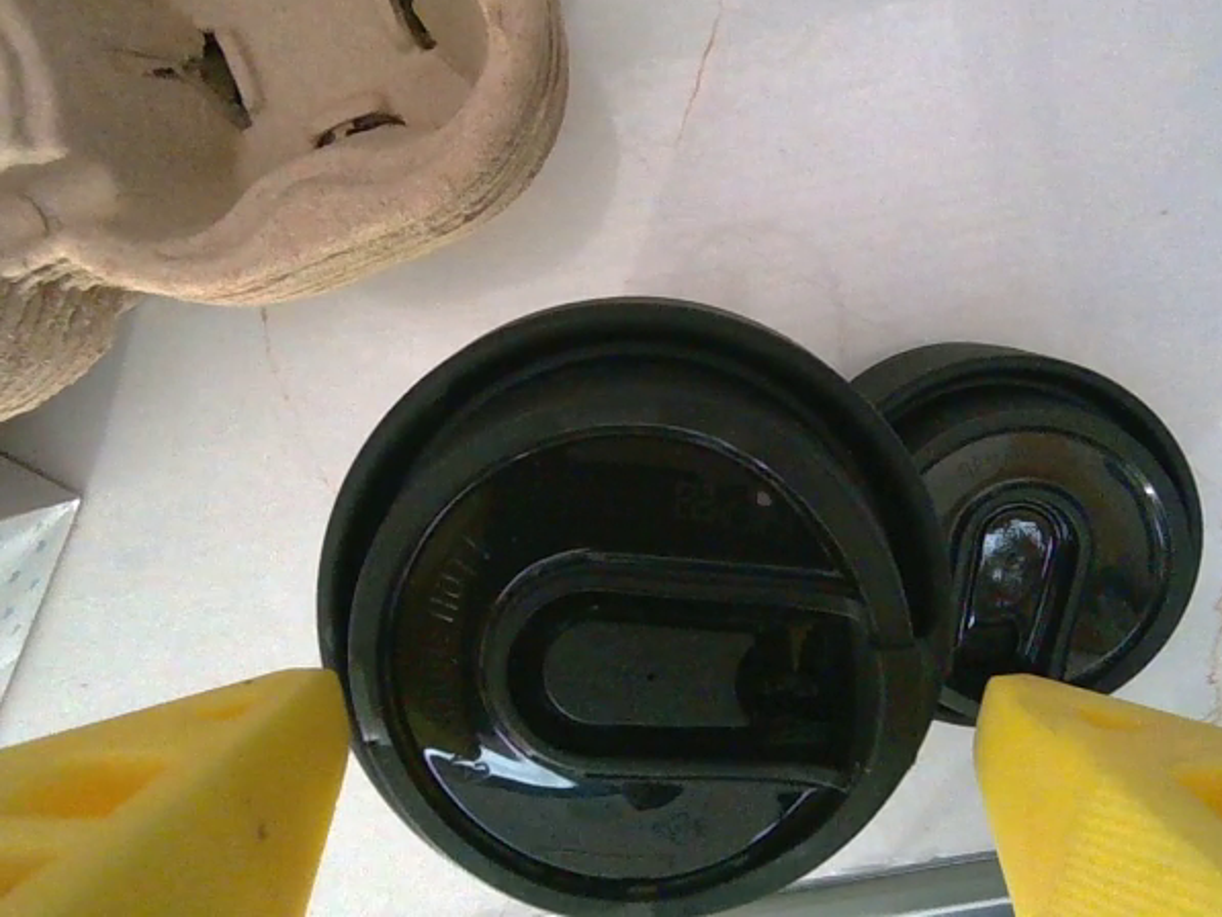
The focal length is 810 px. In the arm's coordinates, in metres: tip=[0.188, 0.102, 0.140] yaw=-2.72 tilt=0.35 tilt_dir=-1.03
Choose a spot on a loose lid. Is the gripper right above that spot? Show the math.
Loose lid: at (1055, 529)
Spot straight below the gripper: (663, 706)
Gap right in the picture: about 0.082 m
Gap up in the picture: about 0.002 m
Picture right, in the arm's axes = (cos(yaw), sin(yaw)) = (cos(-2.72), sin(-2.72)) = (-0.912, -0.409)
Picture up, in the arm's axes = (-sin(yaw), cos(yaw)) = (0.409, -0.912)
Move = gap right * picture right + gap up * picture up = 0.082 * (-0.912, -0.409) + 0.002 * (0.409, -0.912) = (-0.074, -0.035) m
New position = tip + move = (0.188, 0.102) + (-0.074, -0.035) = (0.114, 0.067) m
Length of the move = sqrt((-0.074)^2 + (-0.035)^2) = 0.082 m
Lined up (within 0.02 m)? 0.082 >= 0.02, so no
